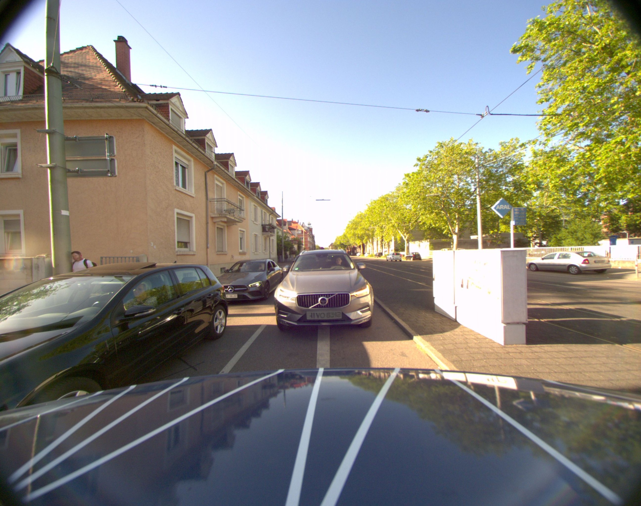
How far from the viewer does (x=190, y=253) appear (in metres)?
12.5

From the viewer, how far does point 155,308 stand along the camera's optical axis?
121 inches

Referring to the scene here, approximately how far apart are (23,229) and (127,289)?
39.2 feet

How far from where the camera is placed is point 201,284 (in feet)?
13.5

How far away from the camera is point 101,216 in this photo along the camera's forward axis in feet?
30.2

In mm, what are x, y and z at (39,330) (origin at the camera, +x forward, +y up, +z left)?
(2818, -938, 3539)

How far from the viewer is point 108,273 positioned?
363 inches

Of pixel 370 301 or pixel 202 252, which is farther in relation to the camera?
pixel 202 252

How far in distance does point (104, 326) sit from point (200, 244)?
466 inches

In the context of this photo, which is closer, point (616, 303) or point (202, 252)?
point (616, 303)

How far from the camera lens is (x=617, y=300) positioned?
250 inches

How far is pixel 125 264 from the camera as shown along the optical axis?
9.27 metres

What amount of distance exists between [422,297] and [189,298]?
6713 millimetres

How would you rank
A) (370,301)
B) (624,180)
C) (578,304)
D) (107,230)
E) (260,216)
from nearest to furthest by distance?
1. (370,301)
2. (578,304)
3. (107,230)
4. (624,180)
5. (260,216)

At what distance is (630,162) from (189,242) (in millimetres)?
22224

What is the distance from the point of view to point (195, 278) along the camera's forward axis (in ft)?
13.4

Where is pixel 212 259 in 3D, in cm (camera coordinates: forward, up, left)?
(1466, -23, 714)

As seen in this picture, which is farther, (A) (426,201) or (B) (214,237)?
(A) (426,201)

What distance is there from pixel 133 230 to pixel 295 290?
892 centimetres

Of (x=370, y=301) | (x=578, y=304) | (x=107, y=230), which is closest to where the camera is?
(x=370, y=301)

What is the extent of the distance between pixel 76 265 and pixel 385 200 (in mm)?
46486

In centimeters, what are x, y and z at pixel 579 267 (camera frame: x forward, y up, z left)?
(1347, -70, -1544)

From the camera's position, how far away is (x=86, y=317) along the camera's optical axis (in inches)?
130
